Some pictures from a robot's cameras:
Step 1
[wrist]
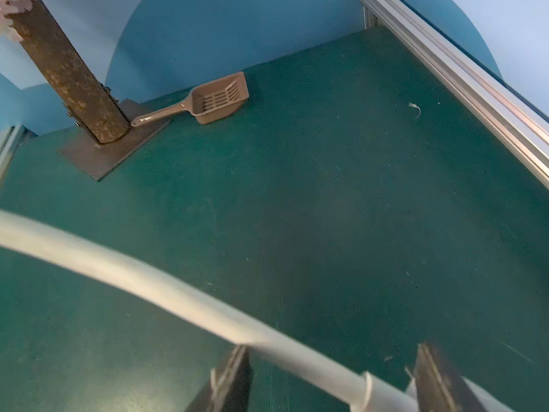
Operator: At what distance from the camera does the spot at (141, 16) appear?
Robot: 24.5 inches.
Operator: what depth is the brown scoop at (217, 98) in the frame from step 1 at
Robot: 25.3 inches.
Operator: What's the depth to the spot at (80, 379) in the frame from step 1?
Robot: 15.3 inches.
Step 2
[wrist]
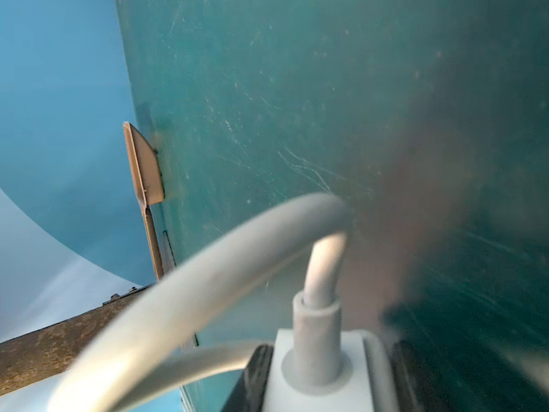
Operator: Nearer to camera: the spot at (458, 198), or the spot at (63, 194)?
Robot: The spot at (458, 198).
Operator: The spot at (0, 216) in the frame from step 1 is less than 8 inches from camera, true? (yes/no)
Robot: Yes.
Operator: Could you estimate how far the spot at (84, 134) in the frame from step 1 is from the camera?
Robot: 26.4 inches.
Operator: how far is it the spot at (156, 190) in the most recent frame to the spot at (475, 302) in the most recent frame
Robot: 16.3 inches.
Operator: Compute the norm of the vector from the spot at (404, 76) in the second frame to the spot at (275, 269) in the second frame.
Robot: 2.3 inches.
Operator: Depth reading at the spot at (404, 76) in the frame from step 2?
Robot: 3.4 inches.
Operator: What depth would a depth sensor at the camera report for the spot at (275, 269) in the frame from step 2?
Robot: 2.5 inches.
